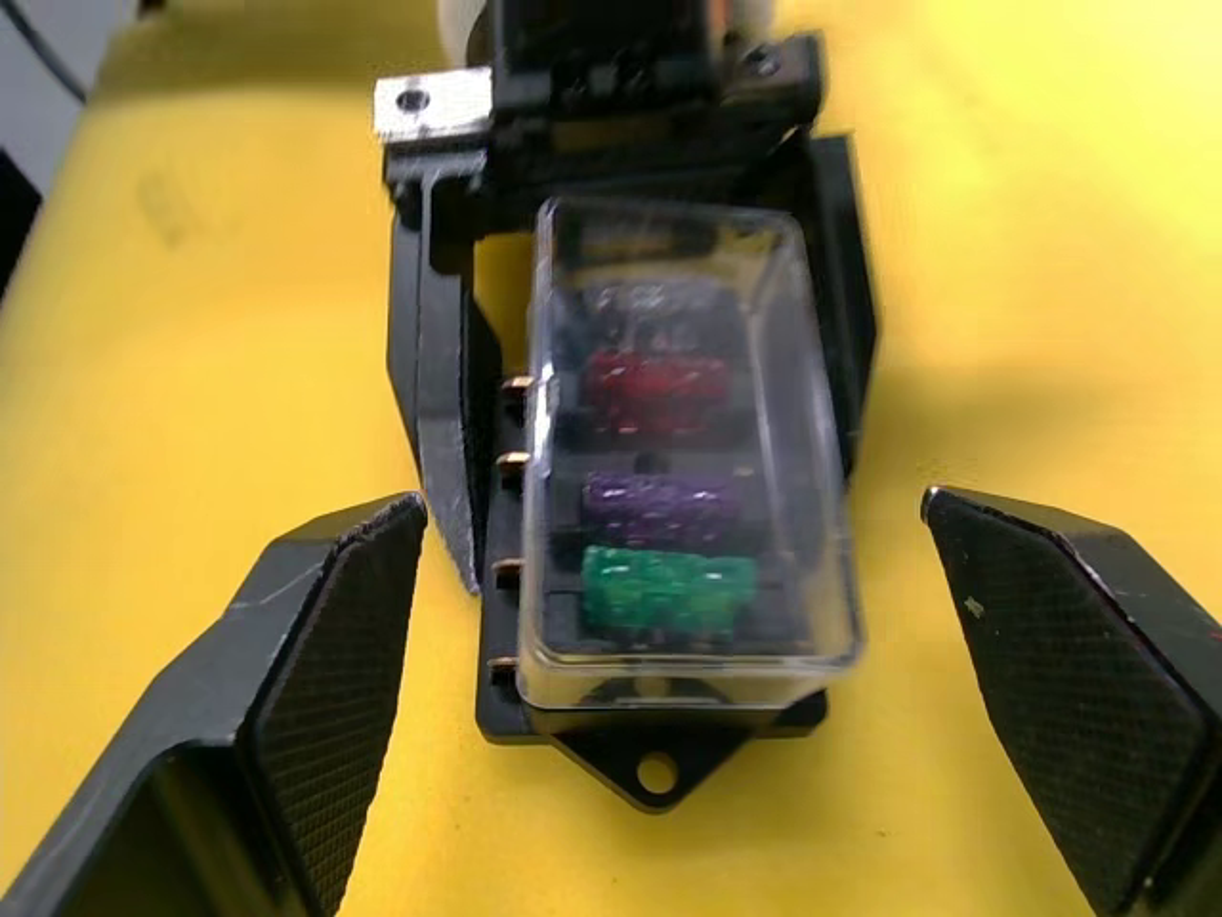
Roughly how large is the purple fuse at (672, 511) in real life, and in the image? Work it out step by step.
Physical size ≈ 2.1 cm
Edge pixels: (582, 508), (739, 514)
Size in pixels = sqrt((739 - 582)^2 + (514 - 508)^2) = 157 px
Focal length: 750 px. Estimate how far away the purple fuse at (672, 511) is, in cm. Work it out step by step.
Depth = focal length * physical size / size in pixels = 750 * 2.1 / 157 = 10.0 cm
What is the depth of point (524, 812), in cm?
10.6
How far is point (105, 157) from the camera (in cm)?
18.3
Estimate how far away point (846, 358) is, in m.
0.120
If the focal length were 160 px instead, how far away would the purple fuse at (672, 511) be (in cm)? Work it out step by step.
Depth = focal length * physical size / size in pixels = 160 * 2.1 / 157 = 2.1 cm
